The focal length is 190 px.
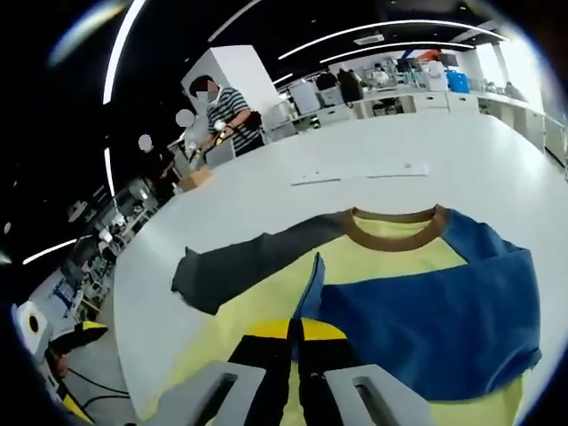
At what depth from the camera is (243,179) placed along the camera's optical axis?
25.75 inches

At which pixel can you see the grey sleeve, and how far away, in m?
(240,265), 0.266 m

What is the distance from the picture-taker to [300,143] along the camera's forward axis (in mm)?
738

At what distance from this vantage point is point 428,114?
49.9 centimetres

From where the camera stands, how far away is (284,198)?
1.260 ft

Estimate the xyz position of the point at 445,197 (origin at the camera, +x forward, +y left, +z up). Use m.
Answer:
(0.195, -0.213, 0.045)

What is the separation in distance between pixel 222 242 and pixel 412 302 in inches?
12.95

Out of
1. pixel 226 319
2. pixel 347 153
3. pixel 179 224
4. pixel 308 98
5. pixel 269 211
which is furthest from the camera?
pixel 308 98

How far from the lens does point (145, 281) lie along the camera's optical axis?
1.279 feet

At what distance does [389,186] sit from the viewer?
0.877 ft

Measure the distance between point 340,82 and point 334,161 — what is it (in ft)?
6.124

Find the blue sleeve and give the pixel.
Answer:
(418, 310)

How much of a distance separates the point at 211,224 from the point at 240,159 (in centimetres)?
80.5

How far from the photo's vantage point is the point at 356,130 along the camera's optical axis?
599mm

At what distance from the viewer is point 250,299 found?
0.207 metres

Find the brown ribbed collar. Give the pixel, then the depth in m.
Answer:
(396, 228), 0.195 m

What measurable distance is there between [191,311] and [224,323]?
0.283 feet

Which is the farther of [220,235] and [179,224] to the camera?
[179,224]

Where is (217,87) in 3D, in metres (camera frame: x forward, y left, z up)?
(1.098, 0.593, 1.142)

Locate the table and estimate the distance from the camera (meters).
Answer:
[355, 151], 0.434 meters

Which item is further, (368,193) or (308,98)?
(308,98)
